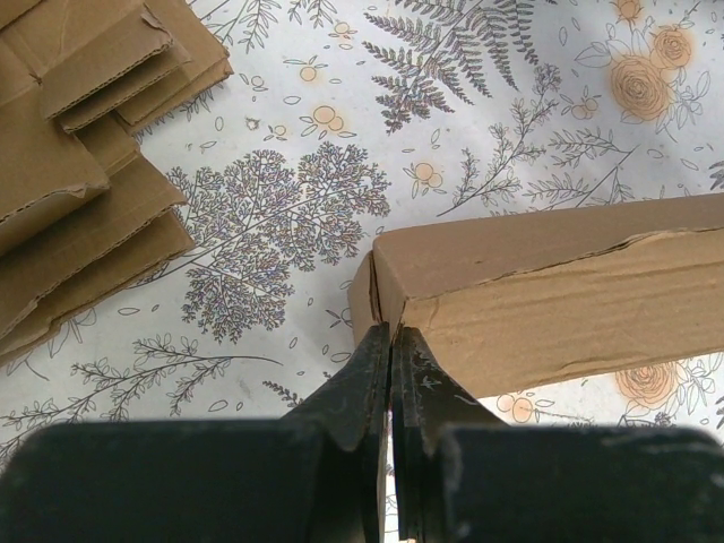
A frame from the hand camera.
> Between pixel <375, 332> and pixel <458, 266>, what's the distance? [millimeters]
29 mm.
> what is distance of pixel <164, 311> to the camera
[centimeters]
23.2 cm.
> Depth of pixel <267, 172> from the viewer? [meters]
0.249 m.
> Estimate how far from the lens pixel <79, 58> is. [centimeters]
21.6 cm.
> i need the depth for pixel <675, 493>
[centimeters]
2.8 cm.
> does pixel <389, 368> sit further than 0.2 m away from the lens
No.
